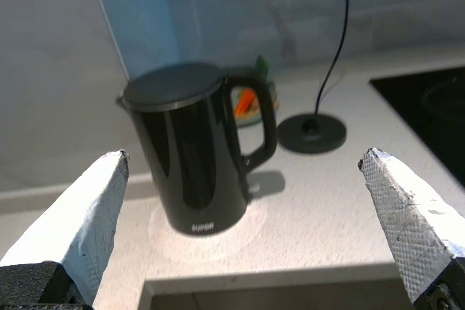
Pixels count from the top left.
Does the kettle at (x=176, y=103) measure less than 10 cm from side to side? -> no
